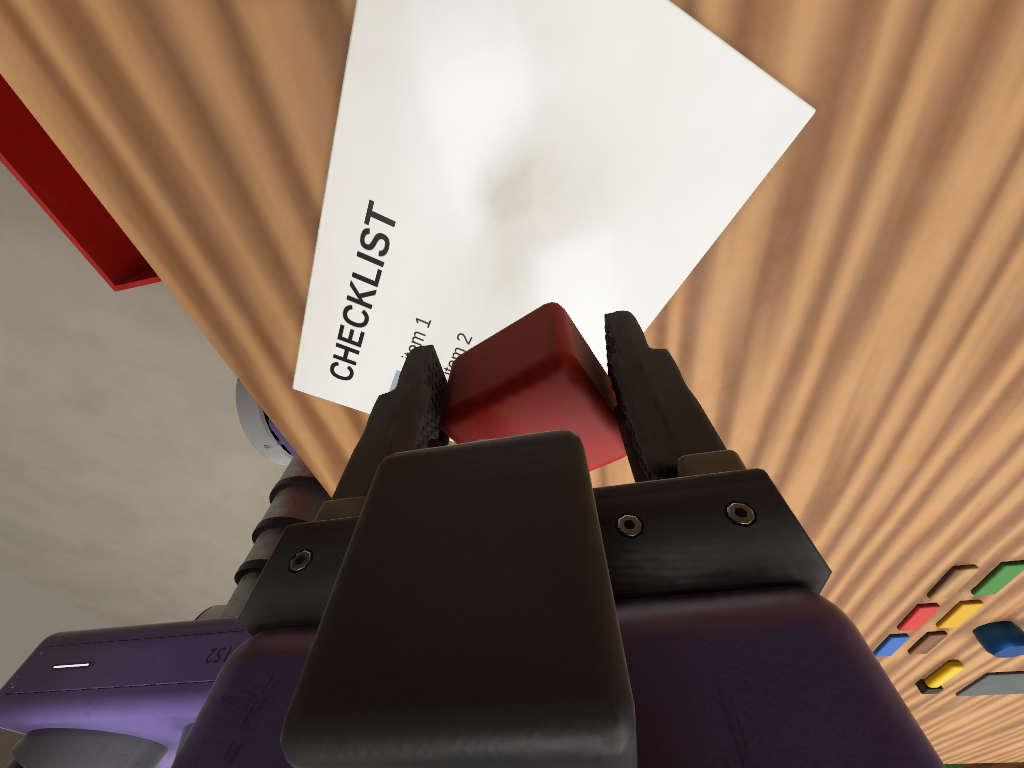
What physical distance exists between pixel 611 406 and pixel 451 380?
61mm

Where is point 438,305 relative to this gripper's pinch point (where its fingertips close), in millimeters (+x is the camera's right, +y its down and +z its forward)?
(-63, -52, 152)

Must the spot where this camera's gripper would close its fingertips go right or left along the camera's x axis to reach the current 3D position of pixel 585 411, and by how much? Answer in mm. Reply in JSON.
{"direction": "right", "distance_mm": 20}

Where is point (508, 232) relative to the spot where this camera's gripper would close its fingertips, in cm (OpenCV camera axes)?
(-0.7, -9.7, 11.7)

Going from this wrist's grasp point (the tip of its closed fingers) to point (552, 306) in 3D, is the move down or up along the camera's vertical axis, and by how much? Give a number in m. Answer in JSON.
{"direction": "up", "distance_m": 0.019}

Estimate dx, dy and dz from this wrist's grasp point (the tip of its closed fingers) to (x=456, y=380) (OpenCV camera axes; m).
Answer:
(-0.026, 0.009, -0.010)

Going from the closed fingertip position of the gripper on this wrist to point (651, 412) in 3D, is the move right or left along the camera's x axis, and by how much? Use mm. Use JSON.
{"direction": "right", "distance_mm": 31}

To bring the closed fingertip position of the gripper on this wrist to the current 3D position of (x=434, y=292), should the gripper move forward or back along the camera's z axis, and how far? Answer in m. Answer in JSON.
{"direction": "forward", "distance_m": 0.145}

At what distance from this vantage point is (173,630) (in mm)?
496

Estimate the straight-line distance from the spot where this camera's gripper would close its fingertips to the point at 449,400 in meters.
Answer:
0.036

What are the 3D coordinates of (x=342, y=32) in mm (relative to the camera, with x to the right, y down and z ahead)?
(-94, -195, 215)

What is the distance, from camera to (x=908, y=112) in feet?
0.768

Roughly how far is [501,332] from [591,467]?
0.063 m

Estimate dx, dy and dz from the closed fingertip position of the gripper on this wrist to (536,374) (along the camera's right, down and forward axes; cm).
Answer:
(0.3, 0.8, -3.6)

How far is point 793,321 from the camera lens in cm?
31.9

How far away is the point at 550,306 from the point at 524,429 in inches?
1.88

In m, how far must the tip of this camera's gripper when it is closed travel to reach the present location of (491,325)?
0.168

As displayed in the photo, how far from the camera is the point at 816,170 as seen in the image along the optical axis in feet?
0.831

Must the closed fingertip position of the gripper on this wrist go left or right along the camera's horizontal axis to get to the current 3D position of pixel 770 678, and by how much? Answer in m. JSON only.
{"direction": "right", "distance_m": 0.026}

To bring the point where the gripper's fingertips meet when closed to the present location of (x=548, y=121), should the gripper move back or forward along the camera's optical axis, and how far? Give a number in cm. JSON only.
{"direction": "forward", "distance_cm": 7.7}
